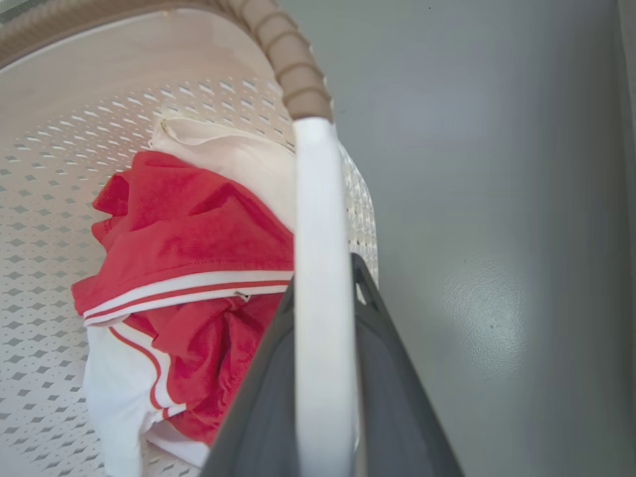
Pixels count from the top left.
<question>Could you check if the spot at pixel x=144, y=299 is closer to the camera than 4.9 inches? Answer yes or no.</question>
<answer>no</answer>
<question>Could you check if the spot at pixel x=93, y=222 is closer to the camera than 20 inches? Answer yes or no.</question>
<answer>yes</answer>
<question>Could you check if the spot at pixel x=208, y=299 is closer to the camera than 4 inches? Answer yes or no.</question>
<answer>no</answer>
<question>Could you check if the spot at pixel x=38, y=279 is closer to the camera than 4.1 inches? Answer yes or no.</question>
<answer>no</answer>
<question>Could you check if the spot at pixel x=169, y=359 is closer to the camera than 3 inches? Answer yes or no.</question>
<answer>no</answer>
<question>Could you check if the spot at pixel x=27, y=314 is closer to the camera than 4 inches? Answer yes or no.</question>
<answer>no</answer>
